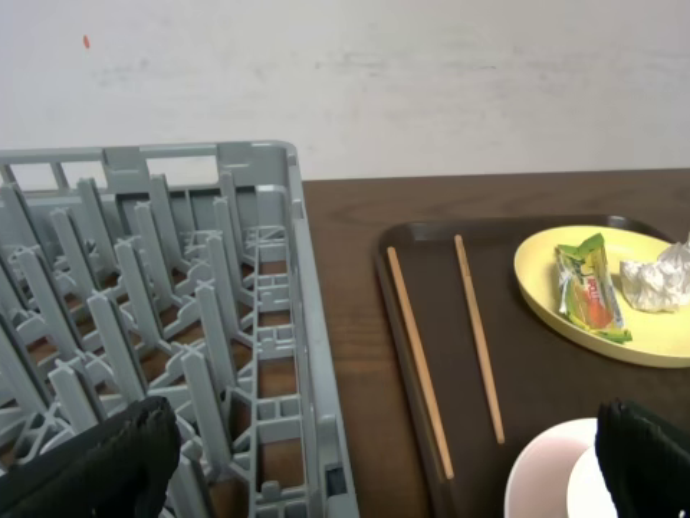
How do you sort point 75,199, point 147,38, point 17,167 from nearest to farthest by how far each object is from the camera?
point 75,199
point 147,38
point 17,167

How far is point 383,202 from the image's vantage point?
1.808ft

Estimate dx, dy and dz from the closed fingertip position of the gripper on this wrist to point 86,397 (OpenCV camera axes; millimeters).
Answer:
(-121, 28, 120)

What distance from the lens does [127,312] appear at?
1.141 feet

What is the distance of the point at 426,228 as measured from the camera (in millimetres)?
469

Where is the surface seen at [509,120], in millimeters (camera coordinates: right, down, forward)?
(210, -177, 579)

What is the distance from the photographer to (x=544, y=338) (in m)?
0.340

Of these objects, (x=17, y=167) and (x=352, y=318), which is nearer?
(x=352, y=318)

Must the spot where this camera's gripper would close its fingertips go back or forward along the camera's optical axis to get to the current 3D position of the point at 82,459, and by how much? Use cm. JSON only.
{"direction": "back", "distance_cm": 2.1}

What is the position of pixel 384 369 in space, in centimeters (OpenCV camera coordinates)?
(2.8, 7.6, 32.4)

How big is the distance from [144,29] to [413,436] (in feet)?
1.599

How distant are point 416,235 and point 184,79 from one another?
0.313 meters

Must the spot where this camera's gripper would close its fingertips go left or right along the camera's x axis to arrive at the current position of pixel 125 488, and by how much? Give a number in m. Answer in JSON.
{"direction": "left", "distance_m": 0.046}

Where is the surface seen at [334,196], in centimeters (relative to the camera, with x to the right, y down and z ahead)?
(-1.2, -7.5, 56.5)

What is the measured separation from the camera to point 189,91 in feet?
1.779

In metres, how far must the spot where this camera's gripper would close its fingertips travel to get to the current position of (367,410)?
0.209

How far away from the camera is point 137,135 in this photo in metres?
0.566

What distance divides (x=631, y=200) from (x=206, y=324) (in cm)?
52.2

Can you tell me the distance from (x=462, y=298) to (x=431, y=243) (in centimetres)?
9.1

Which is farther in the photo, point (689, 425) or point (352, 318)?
point (352, 318)

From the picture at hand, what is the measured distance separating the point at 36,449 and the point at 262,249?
0.744 ft

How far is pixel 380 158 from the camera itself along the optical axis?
0.597 m

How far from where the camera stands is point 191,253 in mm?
438

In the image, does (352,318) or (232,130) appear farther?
(232,130)

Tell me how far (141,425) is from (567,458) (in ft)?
0.673

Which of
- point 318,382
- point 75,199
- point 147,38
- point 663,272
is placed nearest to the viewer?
point 318,382

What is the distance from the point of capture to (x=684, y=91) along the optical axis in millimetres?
570
